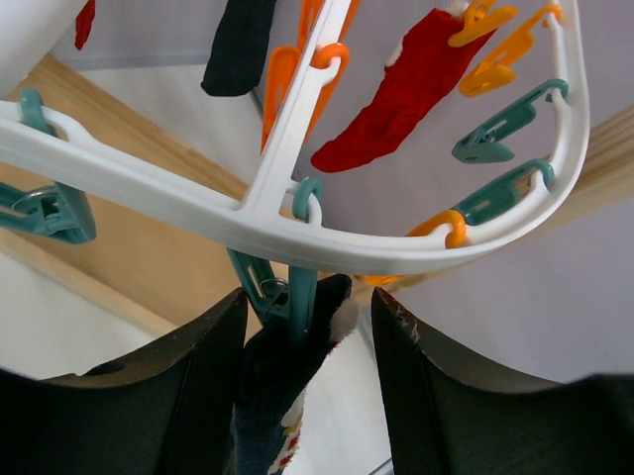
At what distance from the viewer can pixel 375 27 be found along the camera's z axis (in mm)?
500

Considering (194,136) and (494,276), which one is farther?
(194,136)

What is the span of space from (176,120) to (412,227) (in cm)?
40.6

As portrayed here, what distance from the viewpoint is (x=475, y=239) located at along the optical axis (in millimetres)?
123

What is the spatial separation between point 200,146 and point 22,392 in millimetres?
625

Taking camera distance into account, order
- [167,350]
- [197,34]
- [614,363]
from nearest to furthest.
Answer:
[167,350] < [614,363] < [197,34]

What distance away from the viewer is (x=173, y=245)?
0.539 meters

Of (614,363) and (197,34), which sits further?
(197,34)

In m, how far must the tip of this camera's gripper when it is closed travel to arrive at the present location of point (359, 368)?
0.478

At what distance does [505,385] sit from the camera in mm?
62

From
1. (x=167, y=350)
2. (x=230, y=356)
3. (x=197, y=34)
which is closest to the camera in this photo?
(x=167, y=350)

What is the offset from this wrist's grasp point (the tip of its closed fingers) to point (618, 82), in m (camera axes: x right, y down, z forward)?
(0.258, -0.154, 0.175)

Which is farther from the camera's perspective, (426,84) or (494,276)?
(494,276)

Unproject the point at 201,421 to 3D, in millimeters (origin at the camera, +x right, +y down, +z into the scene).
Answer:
(-26, 41, 87)

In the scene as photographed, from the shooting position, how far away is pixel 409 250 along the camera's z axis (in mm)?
109

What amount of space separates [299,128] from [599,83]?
35.3cm

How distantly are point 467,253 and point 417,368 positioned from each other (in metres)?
0.050

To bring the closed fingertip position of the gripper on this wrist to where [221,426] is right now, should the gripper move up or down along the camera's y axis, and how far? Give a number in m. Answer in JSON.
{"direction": "down", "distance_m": 0.030}

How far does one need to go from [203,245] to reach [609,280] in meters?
0.483

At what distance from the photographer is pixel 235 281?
21.89 inches

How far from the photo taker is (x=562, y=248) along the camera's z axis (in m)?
0.396

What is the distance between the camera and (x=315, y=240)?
96 millimetres

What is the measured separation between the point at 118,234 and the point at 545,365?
550mm

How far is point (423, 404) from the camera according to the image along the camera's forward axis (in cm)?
7.6

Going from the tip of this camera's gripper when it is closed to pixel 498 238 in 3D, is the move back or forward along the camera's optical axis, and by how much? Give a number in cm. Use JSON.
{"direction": "back", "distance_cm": 2.3}

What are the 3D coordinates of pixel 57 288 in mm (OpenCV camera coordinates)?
(-315, 58, 467)

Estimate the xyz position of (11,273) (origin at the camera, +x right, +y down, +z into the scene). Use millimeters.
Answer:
(-360, 39, 452)
